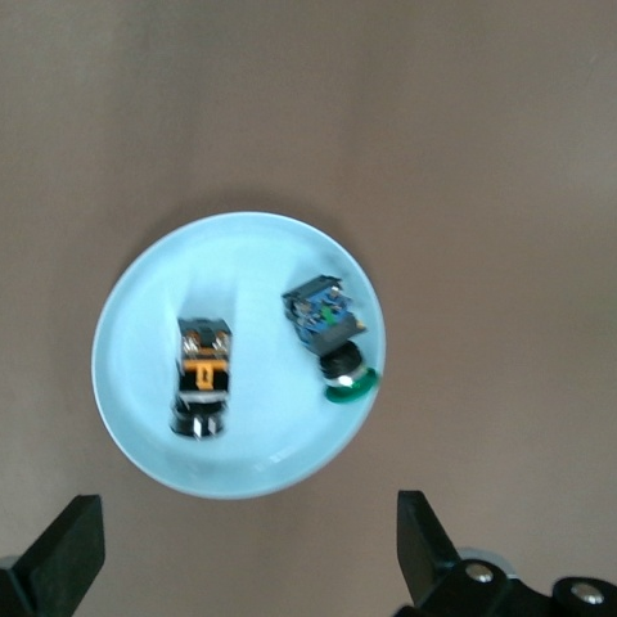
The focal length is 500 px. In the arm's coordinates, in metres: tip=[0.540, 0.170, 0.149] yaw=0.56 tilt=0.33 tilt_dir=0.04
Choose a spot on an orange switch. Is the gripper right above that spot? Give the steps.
Orange switch: pixel (203, 375)
Going straight down, the gripper lands at: (201, 370)
Gap right in the picture: about 0.001 m
Gap up in the picture: about -0.003 m
Picture right, in the arm's axes = (cos(yaw), sin(yaw)) = (cos(0.56), sin(0.56)) = (0.847, 0.531)
Picture up, in the arm's axes = (-sin(yaw), cos(yaw)) = (-0.531, 0.847)
Move = gap right * picture right + gap up * picture up = 0.001 * (0.847, 0.531) + (-0.003) * (-0.531, 0.847) = (0.002, -0.002) m
Goal = tip + move = (0.540, 0.170) + (0.002, -0.002) = (0.542, 0.168) m
Length of the move = sqrt(0.002^2 + (-0.002)^2) = 0.003 m
Lined up (within 0.02 m)? 0.003 < 0.02, so yes
